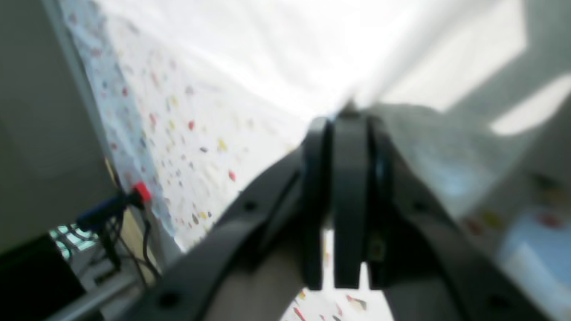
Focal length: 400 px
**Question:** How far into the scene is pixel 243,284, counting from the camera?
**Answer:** I'd say 7.6 centimeters.

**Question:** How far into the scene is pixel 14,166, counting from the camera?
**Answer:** I'd say 65.2 centimeters.

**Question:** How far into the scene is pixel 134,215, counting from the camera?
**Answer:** I'd say 80.6 centimeters.

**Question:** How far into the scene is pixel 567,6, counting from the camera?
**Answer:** I'd say 8.4 centimeters.

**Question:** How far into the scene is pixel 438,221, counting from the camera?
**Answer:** I'd say 7.9 centimeters.

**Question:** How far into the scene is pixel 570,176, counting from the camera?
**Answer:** I'd say 9.8 centimeters.

